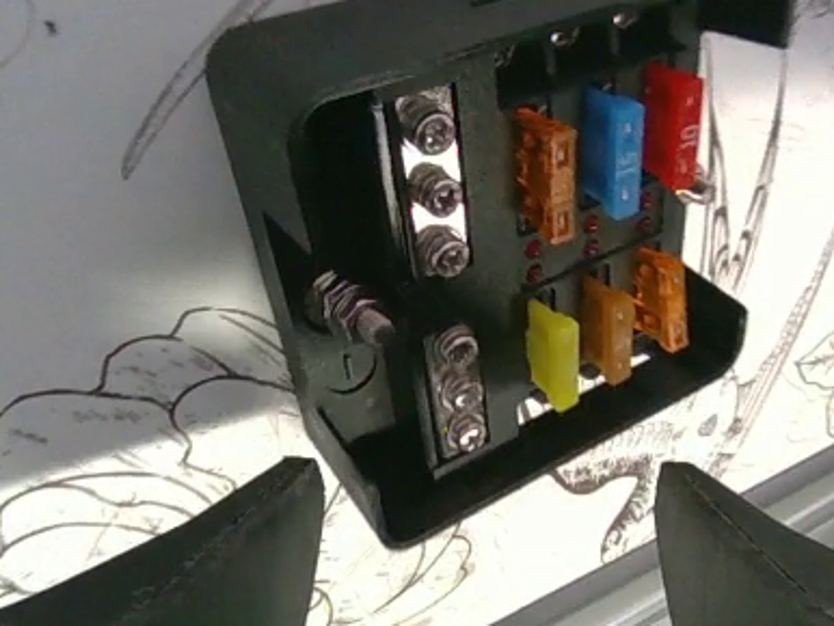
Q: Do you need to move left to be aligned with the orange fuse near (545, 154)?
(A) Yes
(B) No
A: B
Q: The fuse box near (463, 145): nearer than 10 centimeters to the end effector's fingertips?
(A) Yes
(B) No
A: A
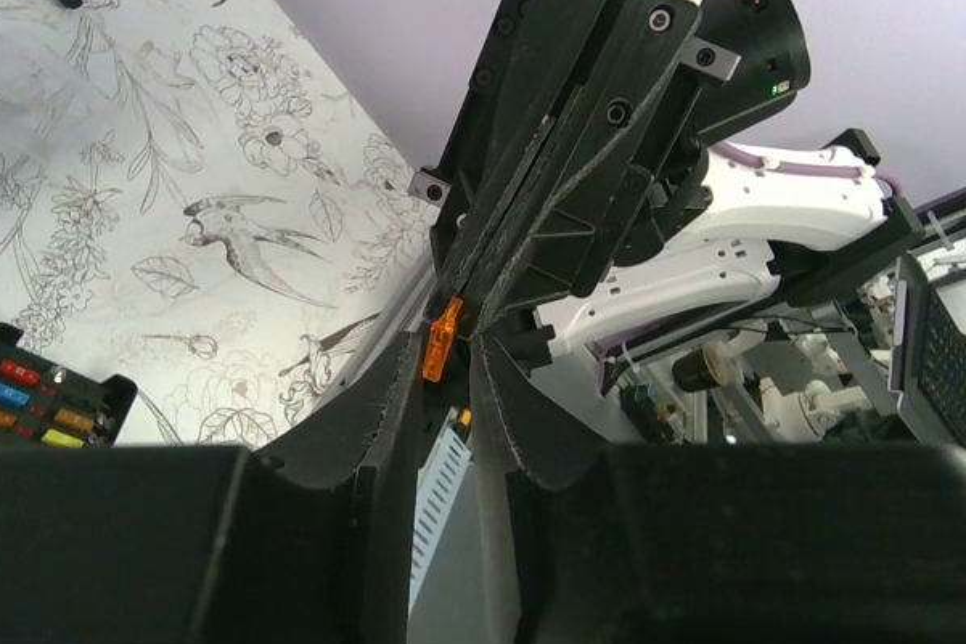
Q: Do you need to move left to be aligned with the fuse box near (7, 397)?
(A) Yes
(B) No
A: A
